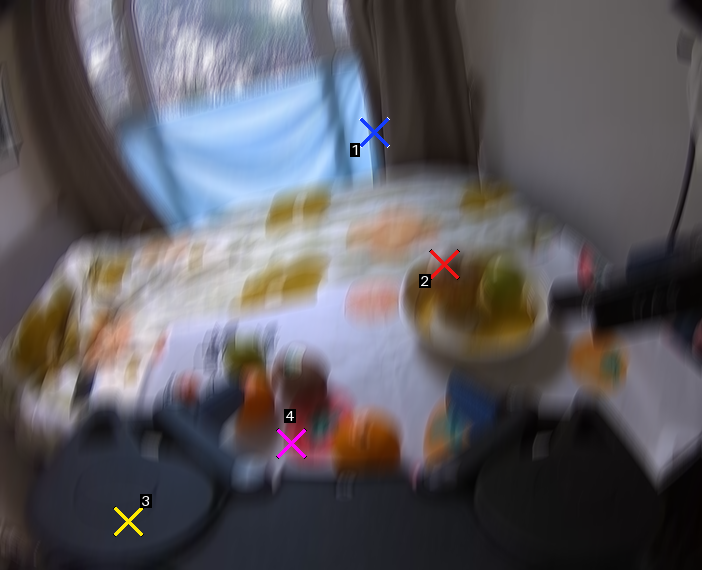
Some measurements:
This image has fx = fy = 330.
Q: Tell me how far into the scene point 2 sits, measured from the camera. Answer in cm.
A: ~39.0 cm
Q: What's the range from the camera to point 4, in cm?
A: ~31.2 cm
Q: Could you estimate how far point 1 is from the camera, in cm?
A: ~144.6 cm
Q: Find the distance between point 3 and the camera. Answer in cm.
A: ~3.9 cm
